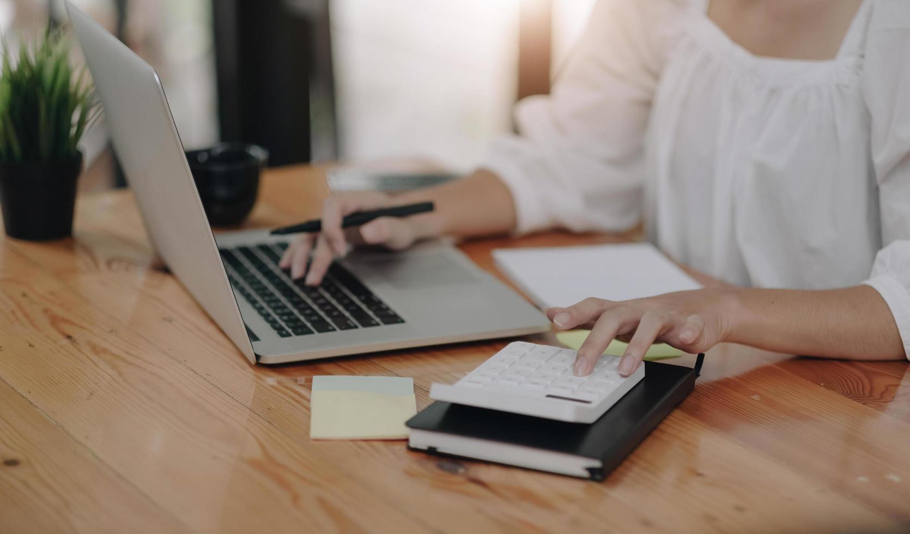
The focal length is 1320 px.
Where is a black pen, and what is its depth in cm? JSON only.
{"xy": [357, 218], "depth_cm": 117.6}
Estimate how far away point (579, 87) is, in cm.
137.9
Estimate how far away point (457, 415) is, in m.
0.87
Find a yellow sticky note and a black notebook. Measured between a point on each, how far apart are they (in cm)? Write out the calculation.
Yellow sticky note: pixel (617, 346), depth ≈ 100.0 cm
Black notebook: pixel (553, 433), depth ≈ 84.7 cm
Difference in the image plane ≈ 7.6 cm
Depth difference = 100.0 − 84.7 = 15.3 cm
Straight-line distance = √(difference in the image plane² + depth difference²) = √(7.6² + 15.3²) = 17.1 cm
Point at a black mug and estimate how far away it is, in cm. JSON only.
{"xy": [228, 179], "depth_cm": 129.4}
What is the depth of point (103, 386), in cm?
93.4
